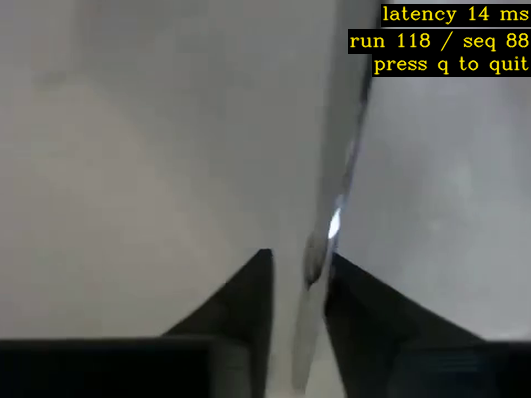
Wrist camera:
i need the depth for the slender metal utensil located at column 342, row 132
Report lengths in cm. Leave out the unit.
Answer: 11.4
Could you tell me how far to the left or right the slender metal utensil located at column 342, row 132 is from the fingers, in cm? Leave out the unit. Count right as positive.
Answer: 1.5
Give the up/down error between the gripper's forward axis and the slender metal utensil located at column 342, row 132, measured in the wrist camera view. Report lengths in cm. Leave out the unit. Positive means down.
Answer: -3.7
